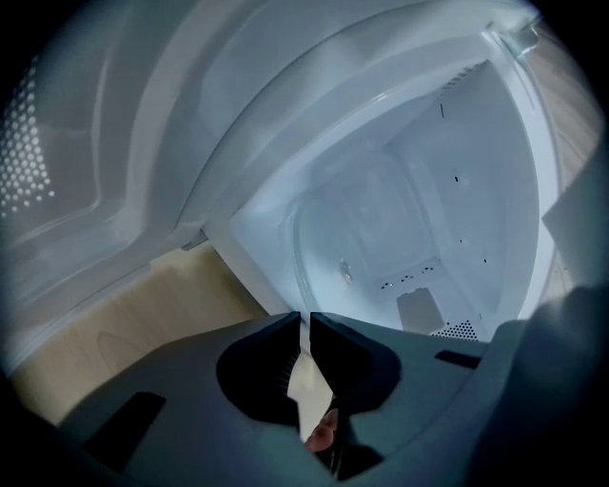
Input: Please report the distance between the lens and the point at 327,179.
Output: roughly 27.4 cm
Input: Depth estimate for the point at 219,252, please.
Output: roughly 9.9 cm
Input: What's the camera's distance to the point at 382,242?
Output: roughly 31.7 cm
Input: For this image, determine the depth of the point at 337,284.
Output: roughly 20.1 cm
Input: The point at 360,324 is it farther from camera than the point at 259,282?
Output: nope
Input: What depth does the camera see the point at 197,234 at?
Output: roughly 10.3 cm
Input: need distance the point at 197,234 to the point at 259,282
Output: roughly 6.7 cm
